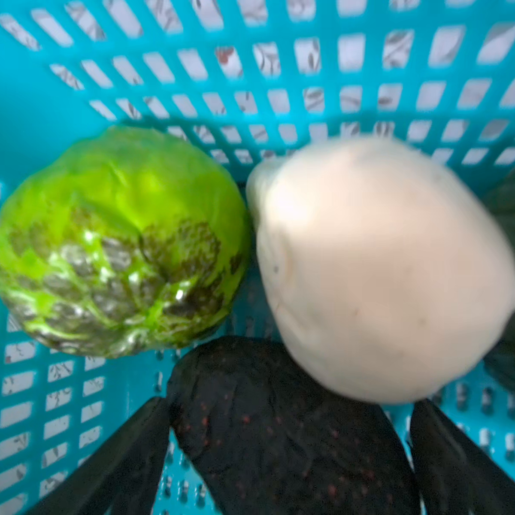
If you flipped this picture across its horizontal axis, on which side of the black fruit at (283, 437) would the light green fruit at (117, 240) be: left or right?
left
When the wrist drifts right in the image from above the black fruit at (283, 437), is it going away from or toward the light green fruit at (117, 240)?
away from
